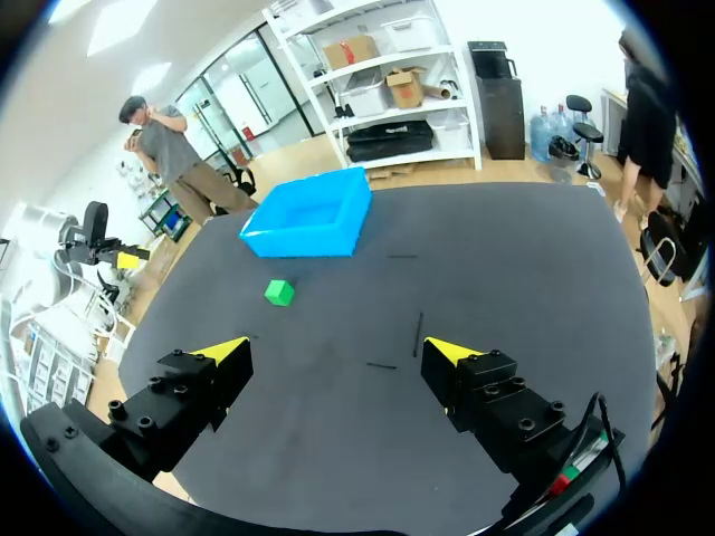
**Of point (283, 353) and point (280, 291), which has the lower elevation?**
It's point (283, 353).

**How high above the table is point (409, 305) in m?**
It's 0.000 m up.

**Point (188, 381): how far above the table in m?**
Its height is 0.224 m.

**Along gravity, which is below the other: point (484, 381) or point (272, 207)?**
Point (272, 207) is lower.

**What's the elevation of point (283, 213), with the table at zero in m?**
It's 0.017 m up.

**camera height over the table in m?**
The camera is at 0.267 m.

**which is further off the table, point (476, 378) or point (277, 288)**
Point (476, 378) is higher.

